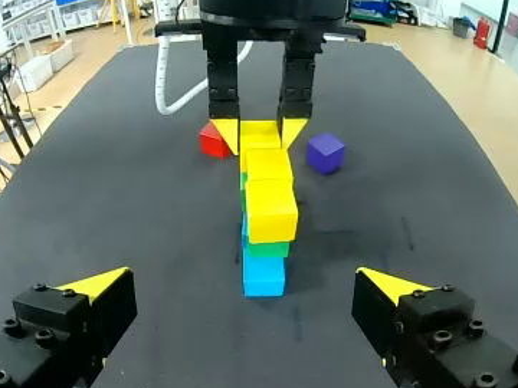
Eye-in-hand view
Quick one: is the purple cube at <324, 148> under 17 mm wide? Write 1 for yes and 0 for no. 0
Quick one: is the yellow cube at <269, 197> under 10 mm wide? Write 1 for yes and 0 for no. 0
Of the yellow cube at <269, 197> and the purple cube at <324, 148>, which has the smaller depth? The yellow cube
Kindly provide the distance between the red cube at <212, 144> and the purple cube at <324, 148>. About 126 mm
